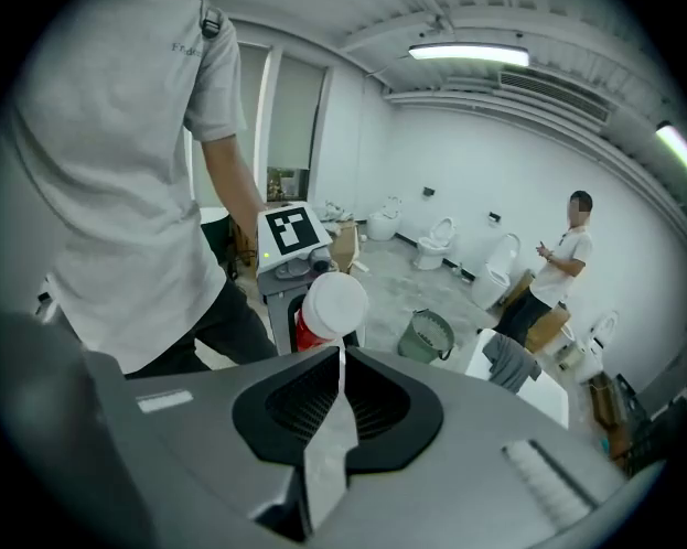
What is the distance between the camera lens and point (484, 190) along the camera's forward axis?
181.7 centimetres

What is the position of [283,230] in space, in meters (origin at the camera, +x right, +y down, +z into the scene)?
(-0.067, -0.049, 0.179)

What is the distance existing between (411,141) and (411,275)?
238.5 cm

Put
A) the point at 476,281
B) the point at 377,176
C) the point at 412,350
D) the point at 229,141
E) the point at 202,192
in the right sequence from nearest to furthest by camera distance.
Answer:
the point at 229,141 < the point at 412,350 < the point at 202,192 < the point at 476,281 < the point at 377,176

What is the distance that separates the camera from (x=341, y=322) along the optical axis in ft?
0.44

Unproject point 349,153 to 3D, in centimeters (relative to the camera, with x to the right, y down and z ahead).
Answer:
(9.2, -200.0, 238.5)

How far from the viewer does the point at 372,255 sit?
2.39 meters

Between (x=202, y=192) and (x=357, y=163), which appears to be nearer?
(x=202, y=192)

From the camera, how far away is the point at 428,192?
242.2cm

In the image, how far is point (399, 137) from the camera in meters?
2.46

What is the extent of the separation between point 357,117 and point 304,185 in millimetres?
1456

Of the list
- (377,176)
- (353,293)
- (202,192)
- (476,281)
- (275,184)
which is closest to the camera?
(353,293)

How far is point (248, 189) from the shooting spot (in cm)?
25.3

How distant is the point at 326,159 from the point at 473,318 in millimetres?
2952

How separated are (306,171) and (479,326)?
3237mm

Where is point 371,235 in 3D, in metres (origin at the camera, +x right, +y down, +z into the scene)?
(0.500, -0.709, 2.944)

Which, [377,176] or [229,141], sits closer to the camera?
[229,141]

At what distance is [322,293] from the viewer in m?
0.14

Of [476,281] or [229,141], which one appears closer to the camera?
[229,141]

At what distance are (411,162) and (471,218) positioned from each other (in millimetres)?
1417

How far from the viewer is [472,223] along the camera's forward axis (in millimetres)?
2090

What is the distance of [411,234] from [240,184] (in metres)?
3.09

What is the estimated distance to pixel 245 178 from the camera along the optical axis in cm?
24.8
